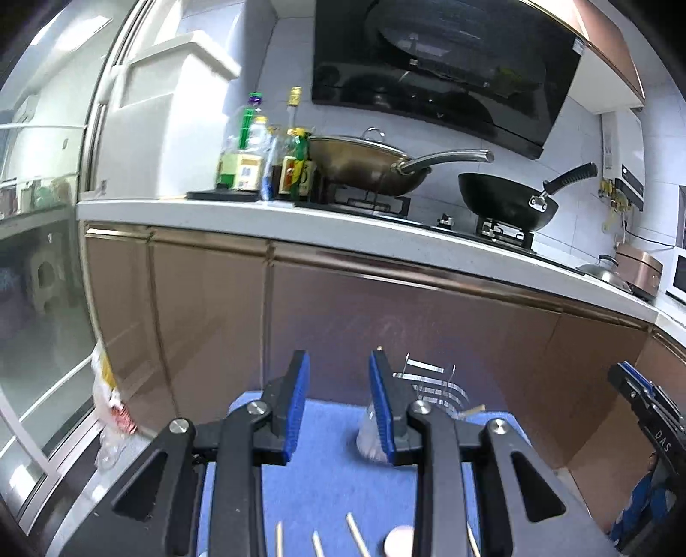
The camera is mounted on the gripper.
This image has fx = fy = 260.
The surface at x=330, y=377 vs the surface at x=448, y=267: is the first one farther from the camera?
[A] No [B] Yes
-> B
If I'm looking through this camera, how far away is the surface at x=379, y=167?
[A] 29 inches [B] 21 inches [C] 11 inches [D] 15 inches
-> B
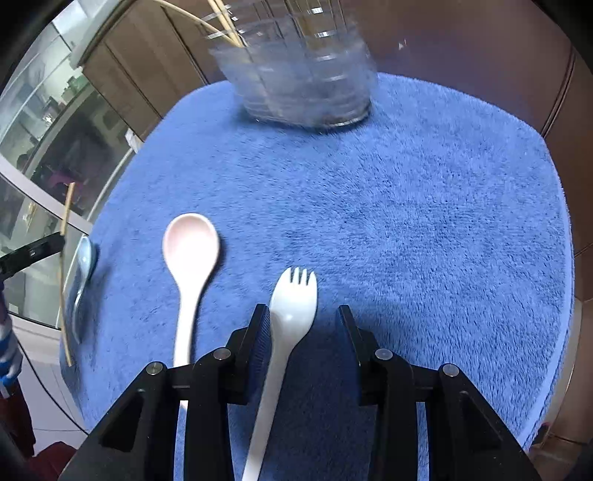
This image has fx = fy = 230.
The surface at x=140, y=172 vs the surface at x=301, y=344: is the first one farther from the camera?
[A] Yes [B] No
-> A
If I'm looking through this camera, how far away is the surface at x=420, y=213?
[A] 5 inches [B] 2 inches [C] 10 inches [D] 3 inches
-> A
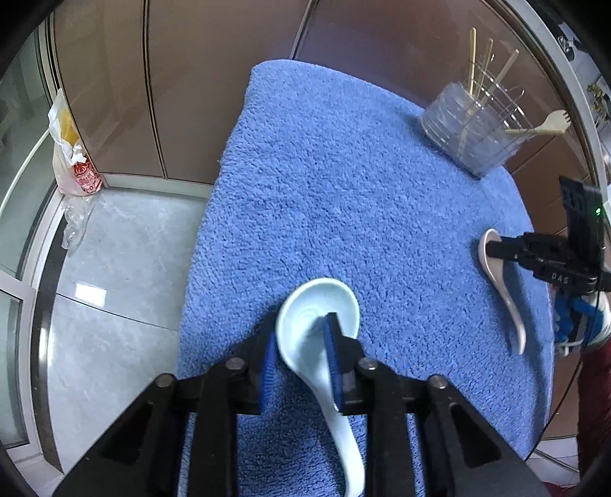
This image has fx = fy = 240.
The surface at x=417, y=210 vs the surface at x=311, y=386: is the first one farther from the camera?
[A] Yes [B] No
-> A
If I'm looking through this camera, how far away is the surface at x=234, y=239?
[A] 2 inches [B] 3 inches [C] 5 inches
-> C
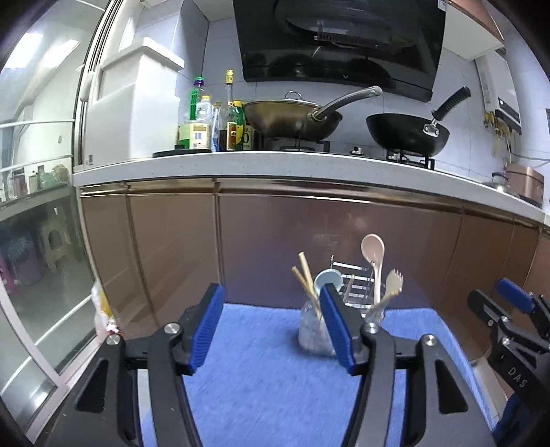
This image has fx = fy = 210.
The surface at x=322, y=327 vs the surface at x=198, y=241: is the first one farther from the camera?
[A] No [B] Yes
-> A
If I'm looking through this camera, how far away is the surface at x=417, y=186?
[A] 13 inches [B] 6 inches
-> A
